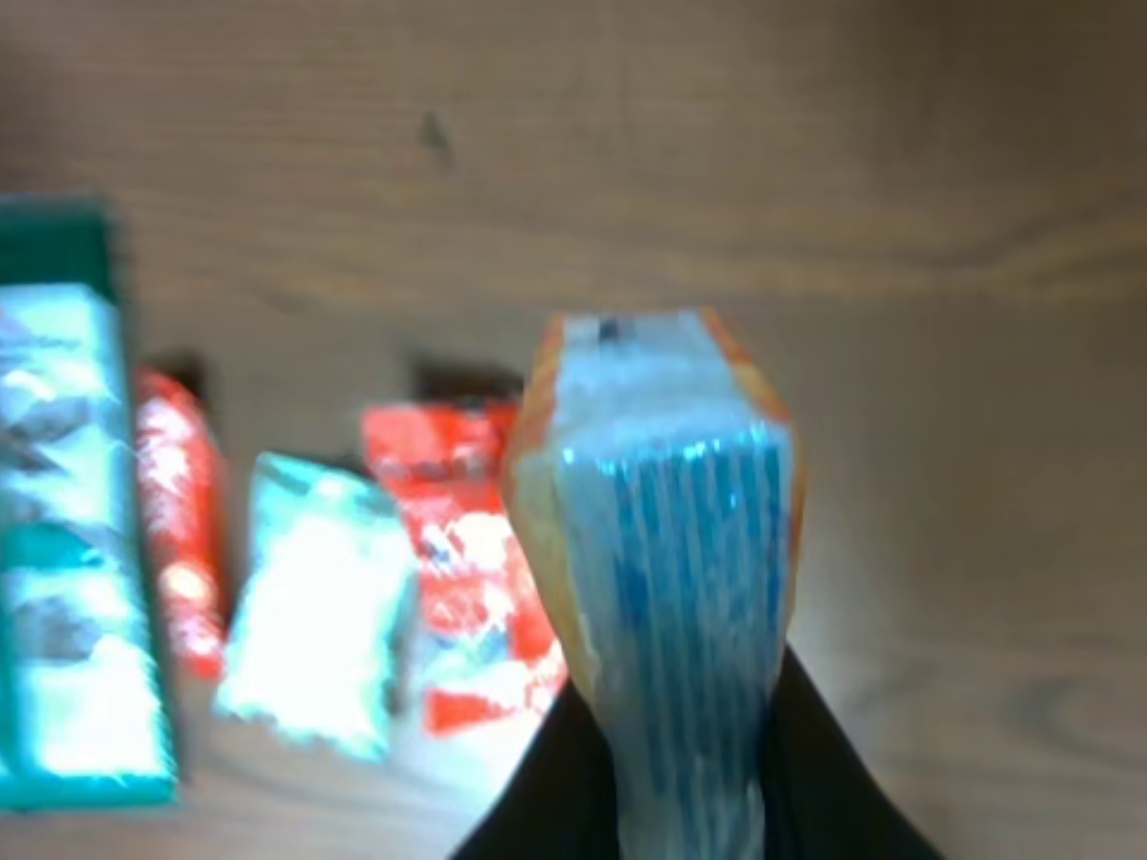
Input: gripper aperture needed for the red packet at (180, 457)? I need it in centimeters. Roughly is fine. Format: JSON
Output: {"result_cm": 3}
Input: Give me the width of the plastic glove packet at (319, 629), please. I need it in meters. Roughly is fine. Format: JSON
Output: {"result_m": 0.07}
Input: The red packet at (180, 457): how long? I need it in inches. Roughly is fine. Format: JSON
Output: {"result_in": 6}
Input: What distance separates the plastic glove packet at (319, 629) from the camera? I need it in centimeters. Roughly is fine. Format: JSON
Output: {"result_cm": 36}
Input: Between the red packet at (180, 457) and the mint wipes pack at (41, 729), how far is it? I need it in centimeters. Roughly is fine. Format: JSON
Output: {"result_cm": 16}
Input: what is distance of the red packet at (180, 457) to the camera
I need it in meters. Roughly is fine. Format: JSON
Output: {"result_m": 0.37}
